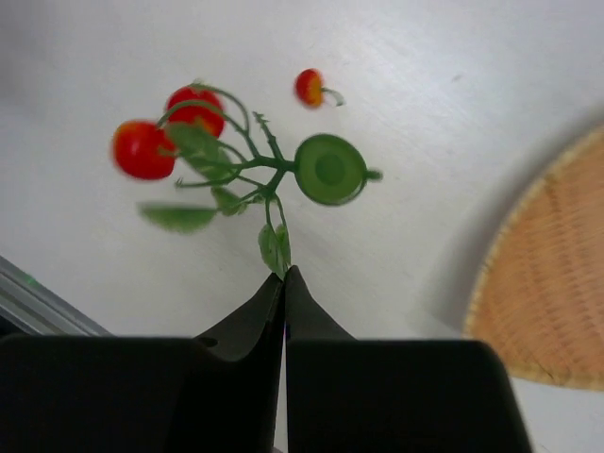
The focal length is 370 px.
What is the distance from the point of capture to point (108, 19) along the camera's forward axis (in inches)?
11.34

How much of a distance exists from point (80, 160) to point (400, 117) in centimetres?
26.8

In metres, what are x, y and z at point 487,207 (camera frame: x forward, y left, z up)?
(0.288, -0.145, 0.020)

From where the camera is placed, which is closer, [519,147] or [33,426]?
[33,426]

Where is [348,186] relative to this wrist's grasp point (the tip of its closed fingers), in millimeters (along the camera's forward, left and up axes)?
(147, -43, 53)

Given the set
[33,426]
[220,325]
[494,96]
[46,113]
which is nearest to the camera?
[33,426]

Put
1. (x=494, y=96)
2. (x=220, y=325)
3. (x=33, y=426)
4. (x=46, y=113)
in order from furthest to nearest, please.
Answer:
(x=46, y=113) → (x=494, y=96) → (x=220, y=325) → (x=33, y=426)

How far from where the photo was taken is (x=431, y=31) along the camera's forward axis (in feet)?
0.879

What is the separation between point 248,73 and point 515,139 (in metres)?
0.210

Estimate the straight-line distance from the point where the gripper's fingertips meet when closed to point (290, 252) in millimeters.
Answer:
162

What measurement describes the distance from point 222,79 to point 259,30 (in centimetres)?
4.6

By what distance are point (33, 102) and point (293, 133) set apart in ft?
0.725

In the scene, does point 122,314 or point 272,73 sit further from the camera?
point 122,314

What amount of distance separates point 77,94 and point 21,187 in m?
0.099

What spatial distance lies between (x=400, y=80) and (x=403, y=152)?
0.175 feet

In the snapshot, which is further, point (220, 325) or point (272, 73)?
point (272, 73)

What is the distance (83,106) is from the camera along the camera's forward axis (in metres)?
0.303

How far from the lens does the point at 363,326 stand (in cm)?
31.7

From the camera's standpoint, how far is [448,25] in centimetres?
26.6

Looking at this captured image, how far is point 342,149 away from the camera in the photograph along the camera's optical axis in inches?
11.44

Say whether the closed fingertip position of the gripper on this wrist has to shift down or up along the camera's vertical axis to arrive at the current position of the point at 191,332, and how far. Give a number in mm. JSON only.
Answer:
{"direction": "down", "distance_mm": 74}

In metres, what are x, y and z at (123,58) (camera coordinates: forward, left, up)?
(0.293, 0.143, 0.139)

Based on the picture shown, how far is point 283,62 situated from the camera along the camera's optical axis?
28.2 centimetres

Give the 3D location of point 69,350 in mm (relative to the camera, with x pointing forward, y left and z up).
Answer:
(33, 21, -11)

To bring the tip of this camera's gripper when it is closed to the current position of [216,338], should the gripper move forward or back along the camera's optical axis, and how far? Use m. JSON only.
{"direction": "back", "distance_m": 0.072}

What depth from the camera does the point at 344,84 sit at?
0.281 m

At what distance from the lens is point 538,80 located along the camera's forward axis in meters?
0.268
